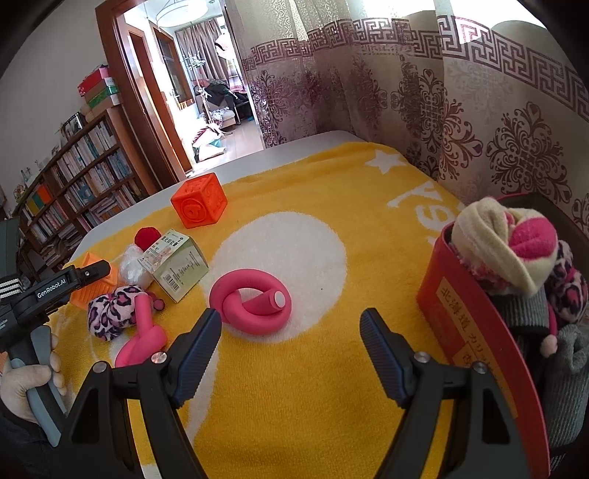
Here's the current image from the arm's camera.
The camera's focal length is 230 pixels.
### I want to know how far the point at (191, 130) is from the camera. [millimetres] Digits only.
2855

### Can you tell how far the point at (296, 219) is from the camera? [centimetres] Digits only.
24.7

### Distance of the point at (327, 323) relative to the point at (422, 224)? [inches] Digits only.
5.4

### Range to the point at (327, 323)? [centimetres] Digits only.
15.3

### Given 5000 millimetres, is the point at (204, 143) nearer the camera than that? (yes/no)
Yes.

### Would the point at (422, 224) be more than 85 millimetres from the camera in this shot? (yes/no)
Yes.

